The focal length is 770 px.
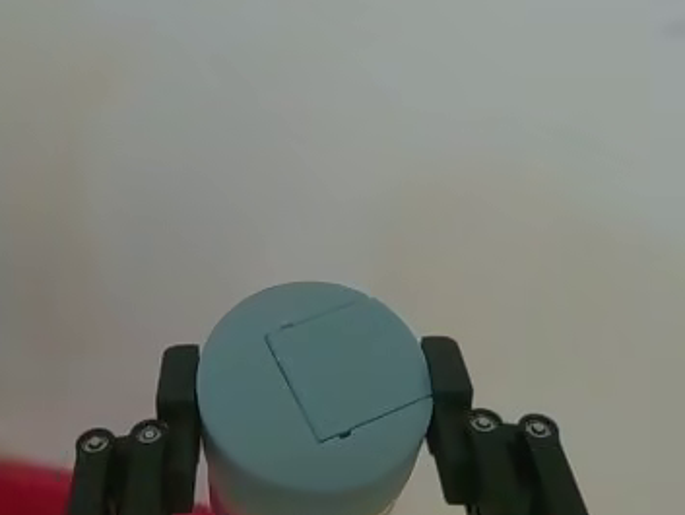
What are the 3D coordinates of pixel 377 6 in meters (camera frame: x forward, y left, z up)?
(0.294, -0.013, 0.098)

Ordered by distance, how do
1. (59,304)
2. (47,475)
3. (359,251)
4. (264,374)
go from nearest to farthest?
(264,374), (359,251), (59,304), (47,475)

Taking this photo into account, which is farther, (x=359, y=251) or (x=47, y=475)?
(x=47, y=475)

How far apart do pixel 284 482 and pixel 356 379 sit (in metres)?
0.026

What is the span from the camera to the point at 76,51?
324 mm

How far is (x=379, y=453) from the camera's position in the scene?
0.155 meters

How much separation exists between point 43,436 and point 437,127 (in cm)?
28.8

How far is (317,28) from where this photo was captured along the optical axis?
0.301 meters

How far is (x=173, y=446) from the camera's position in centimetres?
15.0

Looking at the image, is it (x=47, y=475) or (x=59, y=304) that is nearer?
(x=59, y=304)

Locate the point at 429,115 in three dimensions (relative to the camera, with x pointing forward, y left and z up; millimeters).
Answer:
(308, -35, 57)

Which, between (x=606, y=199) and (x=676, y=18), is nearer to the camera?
(x=676, y=18)

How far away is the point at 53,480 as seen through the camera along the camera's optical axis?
1.392 ft

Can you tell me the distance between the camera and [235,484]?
0.157 meters

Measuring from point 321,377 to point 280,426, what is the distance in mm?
14

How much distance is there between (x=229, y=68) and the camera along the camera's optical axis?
1.031 feet

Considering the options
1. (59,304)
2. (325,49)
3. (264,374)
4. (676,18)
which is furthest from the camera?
(59,304)

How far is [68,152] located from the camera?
347mm

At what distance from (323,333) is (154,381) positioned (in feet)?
0.833

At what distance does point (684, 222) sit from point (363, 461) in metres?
0.205

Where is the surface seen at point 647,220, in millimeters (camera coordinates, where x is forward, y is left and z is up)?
(308, -118, 15)

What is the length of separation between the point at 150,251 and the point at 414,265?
12.6 centimetres

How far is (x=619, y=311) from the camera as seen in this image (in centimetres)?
32.7
